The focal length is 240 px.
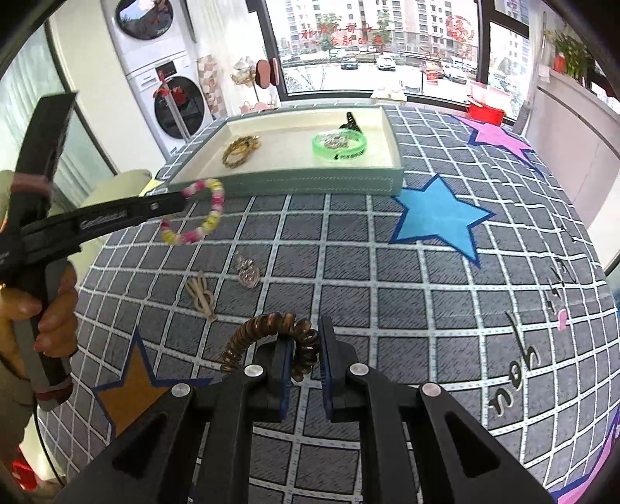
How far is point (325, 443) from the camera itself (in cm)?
11.8

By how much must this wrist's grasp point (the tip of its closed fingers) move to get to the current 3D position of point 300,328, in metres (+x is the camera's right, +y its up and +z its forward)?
(-0.003, 0.009, -0.031)

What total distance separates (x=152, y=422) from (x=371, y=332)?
142 millimetres

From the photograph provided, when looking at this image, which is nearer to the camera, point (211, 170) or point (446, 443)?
point (446, 443)

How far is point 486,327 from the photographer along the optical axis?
13.7 cm

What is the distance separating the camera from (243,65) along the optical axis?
125.6 cm

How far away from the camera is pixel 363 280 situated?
0.592ft

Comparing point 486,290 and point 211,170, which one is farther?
point 211,170

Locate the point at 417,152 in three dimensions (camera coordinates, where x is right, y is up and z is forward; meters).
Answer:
(0.158, 0.156, 0.277)

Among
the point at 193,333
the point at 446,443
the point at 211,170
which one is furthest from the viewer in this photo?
the point at 211,170

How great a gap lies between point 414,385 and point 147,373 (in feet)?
0.691

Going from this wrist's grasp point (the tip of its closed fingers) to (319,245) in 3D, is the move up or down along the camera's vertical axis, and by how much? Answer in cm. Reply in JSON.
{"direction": "up", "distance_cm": 5.3}

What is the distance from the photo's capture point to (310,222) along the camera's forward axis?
0.740 ft

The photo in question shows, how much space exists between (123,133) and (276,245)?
3.469 feet

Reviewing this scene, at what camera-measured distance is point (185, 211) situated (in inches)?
10.91

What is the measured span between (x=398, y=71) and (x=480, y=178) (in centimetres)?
190.2

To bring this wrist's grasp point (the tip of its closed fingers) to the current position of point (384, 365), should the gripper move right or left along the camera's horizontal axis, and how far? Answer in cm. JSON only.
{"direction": "right", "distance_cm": 5.2}

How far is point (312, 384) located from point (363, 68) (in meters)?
2.162

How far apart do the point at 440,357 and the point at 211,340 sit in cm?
16.9

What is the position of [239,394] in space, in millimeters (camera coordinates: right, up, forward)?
(-19, -39, 63)

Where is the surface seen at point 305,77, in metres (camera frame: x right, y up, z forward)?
(0.018, 1.612, 1.587)

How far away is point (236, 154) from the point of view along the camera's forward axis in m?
0.318

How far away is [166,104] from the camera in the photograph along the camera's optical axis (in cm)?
108.6

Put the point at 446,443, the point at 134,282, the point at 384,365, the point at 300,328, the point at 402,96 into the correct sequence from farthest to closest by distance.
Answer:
the point at 402,96
the point at 134,282
the point at 384,365
the point at 300,328
the point at 446,443

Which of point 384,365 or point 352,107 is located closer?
point 384,365

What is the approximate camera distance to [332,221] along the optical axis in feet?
0.729

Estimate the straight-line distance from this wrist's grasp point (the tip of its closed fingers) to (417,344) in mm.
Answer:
81
